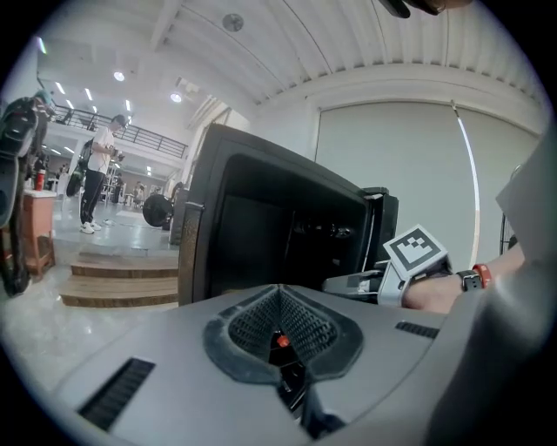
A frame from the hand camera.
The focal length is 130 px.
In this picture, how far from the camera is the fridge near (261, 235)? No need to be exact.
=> ~0.6 meters.
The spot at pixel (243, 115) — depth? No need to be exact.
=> ~2.0 meters.
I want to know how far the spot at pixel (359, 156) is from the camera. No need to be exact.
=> ~1.3 meters.
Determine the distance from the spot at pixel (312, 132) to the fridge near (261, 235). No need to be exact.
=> ~1.7 meters.
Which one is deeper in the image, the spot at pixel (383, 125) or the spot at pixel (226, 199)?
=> The spot at pixel (383, 125).
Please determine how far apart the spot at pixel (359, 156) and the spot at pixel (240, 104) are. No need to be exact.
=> ~2.2 meters.
